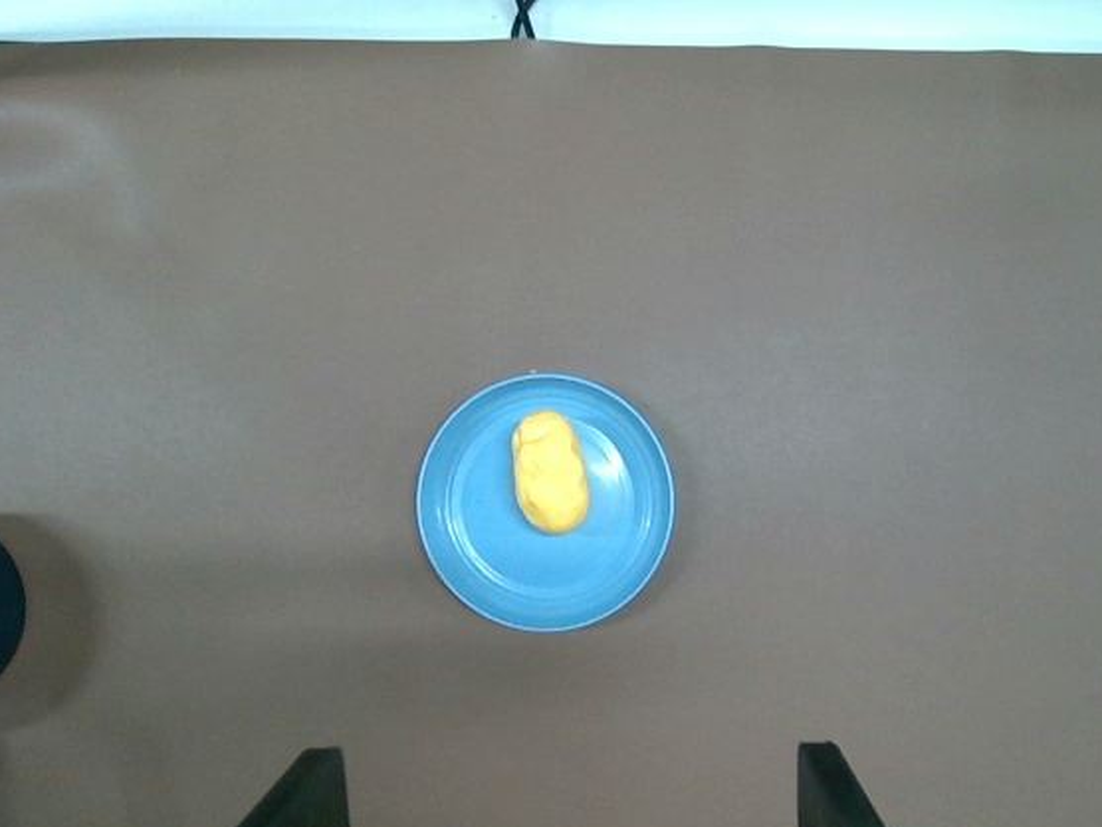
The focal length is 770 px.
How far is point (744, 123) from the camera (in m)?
0.613
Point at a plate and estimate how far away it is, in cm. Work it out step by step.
Position in the image: (462, 566)
Opposite edges: (454, 411), (637, 593)
Size in pixels = √((637 - 454)² + (593 - 411)²) = 258 px
True size ≈ 20.1 cm
Depth = focal length × true size / size in pixels = 770 × 20.1 / 258 = 60.0 cm
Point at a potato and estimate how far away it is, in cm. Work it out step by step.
Position in the image: (550, 474)
Opposite edges: (542, 410), (558, 534)
Size in pixels = √((558 - 542)² + (534 - 410)²) = 125 px
True size ≈ 9.4 cm
Depth = focal length × true size / size in pixels = 770 × 9.4 / 125 = 57.9 cm
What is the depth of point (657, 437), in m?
0.614
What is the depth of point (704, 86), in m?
0.614
